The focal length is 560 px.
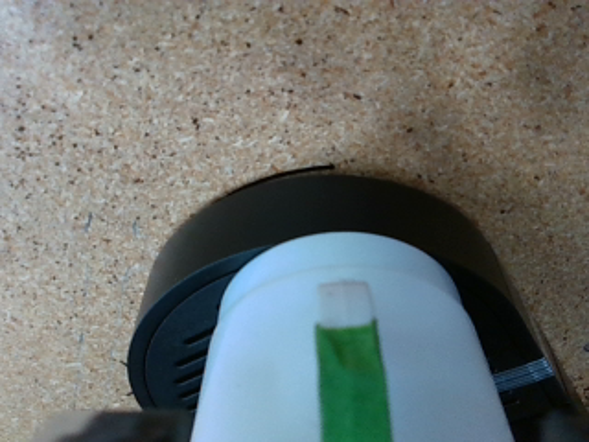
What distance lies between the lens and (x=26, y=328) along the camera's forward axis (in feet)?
0.654

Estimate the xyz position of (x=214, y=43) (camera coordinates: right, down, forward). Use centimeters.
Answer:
(-2.1, -4.2, 13.4)

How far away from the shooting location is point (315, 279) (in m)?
0.124

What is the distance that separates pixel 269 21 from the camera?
0.130 m

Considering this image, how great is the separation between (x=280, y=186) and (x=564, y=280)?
0.336ft

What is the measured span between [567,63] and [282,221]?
80mm

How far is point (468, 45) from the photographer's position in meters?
0.135

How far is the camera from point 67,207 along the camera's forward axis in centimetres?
16.5

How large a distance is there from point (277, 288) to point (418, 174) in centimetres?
5.8

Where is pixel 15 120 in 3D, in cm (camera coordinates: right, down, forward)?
(-7.4, -2.6, 14.7)

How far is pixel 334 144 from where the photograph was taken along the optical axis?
152 mm

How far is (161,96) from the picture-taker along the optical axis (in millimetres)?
142

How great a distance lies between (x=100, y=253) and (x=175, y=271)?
0.039 metres

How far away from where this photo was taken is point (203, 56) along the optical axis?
0.136 meters

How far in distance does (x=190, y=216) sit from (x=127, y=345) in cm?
6.8

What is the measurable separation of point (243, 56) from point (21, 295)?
11.5cm

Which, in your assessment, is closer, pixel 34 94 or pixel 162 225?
pixel 34 94

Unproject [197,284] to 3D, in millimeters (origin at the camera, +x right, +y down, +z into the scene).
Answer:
(-27, 16, 144)

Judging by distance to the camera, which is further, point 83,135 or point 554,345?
point 554,345

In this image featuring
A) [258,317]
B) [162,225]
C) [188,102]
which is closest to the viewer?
[258,317]

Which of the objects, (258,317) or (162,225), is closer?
(258,317)

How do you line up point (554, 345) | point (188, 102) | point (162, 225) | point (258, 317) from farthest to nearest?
point (554, 345) → point (162, 225) → point (188, 102) → point (258, 317)

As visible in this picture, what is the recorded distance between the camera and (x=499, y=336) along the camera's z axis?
0.515 feet
